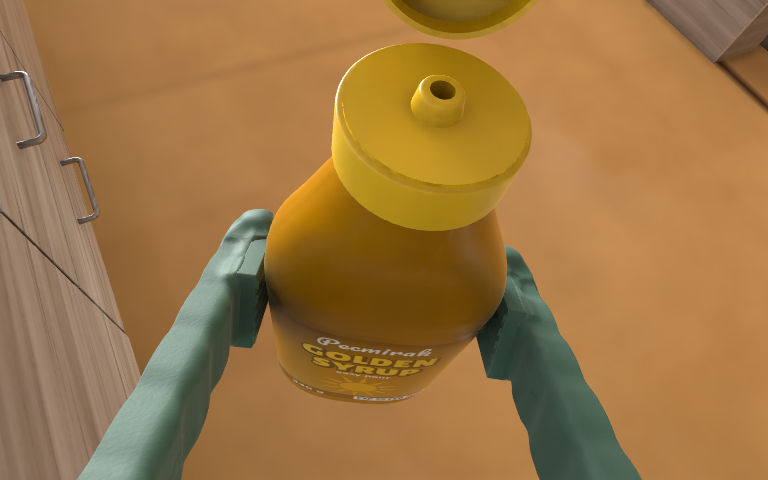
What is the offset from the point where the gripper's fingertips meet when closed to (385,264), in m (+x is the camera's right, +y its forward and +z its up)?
(0.003, -0.068, 0.006)

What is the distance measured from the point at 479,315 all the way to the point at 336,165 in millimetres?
63

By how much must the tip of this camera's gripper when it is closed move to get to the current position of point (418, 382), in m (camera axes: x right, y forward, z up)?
(0.015, 0.011, -0.043)

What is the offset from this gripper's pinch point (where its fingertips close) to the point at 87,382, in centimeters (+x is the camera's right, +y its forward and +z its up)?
(-40.1, 48.9, -18.3)

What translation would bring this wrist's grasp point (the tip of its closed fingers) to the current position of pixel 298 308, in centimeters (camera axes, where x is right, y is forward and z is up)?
(-2.1, -4.2, -0.8)

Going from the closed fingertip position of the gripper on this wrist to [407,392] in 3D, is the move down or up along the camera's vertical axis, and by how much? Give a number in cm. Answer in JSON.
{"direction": "down", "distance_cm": 5.2}

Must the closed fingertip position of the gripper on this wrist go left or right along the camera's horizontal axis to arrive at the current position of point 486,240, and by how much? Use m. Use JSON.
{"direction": "right", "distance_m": 0.026}

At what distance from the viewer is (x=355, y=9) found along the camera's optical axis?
1816mm

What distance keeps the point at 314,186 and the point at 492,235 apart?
0.145ft

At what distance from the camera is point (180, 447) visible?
0.093 meters

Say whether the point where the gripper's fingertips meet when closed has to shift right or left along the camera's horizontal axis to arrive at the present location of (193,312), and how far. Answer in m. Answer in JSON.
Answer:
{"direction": "left", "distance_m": 0.044}

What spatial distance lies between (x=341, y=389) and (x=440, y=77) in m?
0.143

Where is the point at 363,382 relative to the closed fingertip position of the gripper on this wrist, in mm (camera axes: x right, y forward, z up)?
(-5, 7, -42)

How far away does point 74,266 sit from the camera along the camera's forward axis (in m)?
0.838

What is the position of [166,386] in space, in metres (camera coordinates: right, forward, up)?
(-0.043, 0.096, -0.029)

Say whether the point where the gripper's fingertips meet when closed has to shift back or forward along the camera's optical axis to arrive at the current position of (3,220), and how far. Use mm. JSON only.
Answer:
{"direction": "forward", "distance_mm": 423}

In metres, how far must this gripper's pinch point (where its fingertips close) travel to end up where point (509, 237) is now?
1.302

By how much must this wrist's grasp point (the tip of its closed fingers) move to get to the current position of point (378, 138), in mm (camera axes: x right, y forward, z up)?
(1, -91, 29)

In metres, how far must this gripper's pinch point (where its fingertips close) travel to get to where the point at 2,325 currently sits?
0.492

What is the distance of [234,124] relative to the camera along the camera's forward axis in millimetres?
1481
